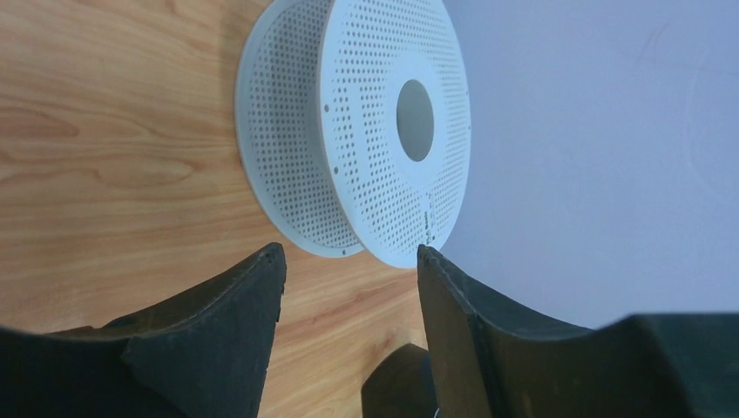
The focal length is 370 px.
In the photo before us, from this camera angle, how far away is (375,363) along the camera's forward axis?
342mm

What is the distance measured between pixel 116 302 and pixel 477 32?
48.3cm

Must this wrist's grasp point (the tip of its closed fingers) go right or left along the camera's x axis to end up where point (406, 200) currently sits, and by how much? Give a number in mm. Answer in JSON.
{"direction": "right", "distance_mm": 32}

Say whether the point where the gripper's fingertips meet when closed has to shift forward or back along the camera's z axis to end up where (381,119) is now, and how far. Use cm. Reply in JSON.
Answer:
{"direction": "forward", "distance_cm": 6.5}

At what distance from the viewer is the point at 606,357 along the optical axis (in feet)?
0.12

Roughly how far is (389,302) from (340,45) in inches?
9.73

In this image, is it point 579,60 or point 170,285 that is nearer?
point 170,285

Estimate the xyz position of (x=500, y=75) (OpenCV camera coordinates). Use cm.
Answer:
(16.9, -16.5, 46.6)

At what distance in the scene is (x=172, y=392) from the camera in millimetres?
63

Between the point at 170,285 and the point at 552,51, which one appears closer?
the point at 170,285

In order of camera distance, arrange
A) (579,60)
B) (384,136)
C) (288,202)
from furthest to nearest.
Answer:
(579,60)
(288,202)
(384,136)

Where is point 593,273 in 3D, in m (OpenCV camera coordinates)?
(0.259, 0.076, 0.422)

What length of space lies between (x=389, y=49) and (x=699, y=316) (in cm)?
21.3

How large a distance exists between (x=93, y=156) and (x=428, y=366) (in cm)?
31.0

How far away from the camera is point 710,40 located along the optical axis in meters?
0.35

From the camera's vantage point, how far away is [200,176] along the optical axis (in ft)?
0.65

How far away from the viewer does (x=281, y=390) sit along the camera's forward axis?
0.815 feet

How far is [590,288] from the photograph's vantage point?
42.5 cm

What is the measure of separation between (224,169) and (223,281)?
12.0 cm

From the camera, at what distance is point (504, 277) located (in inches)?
18.90

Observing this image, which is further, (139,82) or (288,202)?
(288,202)

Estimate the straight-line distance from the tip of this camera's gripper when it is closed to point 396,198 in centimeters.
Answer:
8.9

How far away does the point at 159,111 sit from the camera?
0.18m

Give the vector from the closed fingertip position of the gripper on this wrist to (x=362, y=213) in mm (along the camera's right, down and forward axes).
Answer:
(4, -14, 54)

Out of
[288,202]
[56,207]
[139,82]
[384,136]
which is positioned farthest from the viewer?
[288,202]

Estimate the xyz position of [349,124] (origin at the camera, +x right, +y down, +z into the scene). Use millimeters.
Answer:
(-8, -42, 192)

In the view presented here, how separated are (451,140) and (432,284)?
0.670 feet
